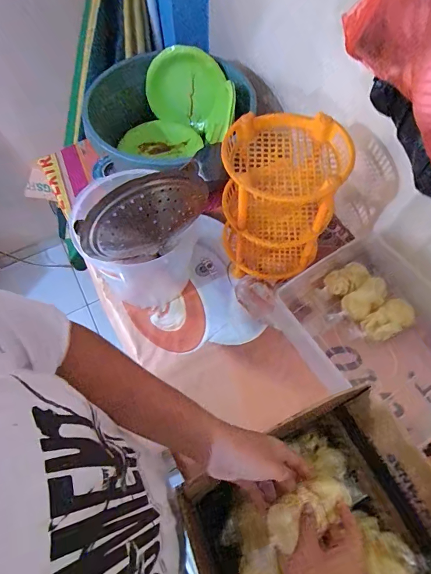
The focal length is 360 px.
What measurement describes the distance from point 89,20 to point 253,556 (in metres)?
1.418

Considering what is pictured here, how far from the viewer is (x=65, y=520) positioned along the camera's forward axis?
23.0 centimetres

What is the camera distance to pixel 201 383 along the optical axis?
2.438 ft

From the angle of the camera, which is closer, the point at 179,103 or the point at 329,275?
the point at 329,275

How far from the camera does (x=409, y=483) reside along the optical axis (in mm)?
554

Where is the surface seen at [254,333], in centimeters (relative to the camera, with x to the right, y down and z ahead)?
(8.8, 10.3, 81.4)

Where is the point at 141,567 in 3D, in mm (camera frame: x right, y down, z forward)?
(-62, 234, 309)

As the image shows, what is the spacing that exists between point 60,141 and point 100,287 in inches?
36.23

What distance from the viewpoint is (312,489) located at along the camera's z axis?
1.665ft

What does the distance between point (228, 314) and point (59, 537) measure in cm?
63.5

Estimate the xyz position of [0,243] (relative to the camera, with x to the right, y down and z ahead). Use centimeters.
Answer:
(-98.8, -20.5, 160.1)

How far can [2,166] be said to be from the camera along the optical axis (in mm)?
1327

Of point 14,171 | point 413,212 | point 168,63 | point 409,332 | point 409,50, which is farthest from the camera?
point 14,171

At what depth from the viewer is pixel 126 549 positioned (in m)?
0.292

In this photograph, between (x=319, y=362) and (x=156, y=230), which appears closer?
(x=156, y=230)

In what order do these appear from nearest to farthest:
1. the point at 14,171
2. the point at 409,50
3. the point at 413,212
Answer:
1. the point at 409,50
2. the point at 413,212
3. the point at 14,171

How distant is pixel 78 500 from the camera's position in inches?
9.76

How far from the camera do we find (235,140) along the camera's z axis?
0.650 m

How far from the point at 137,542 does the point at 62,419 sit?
0.133 meters

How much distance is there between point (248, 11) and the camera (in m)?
0.995

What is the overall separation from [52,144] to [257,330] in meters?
1.238

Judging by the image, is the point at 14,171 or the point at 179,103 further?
the point at 14,171

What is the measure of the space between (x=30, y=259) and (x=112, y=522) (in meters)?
1.644
